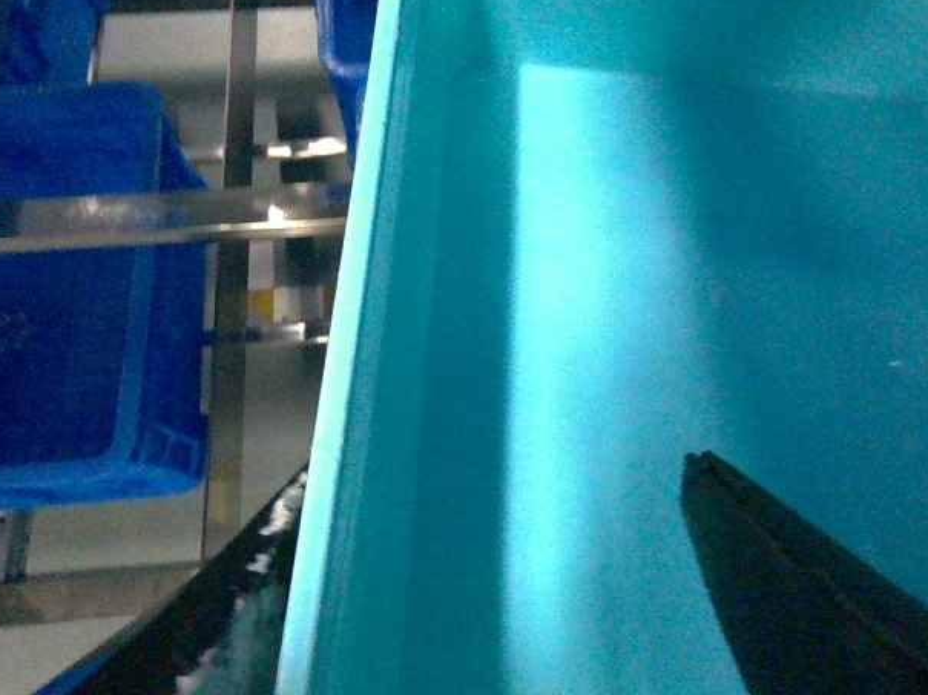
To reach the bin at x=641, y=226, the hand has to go right.
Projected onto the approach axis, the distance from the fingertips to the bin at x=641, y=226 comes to 4.7 inches.
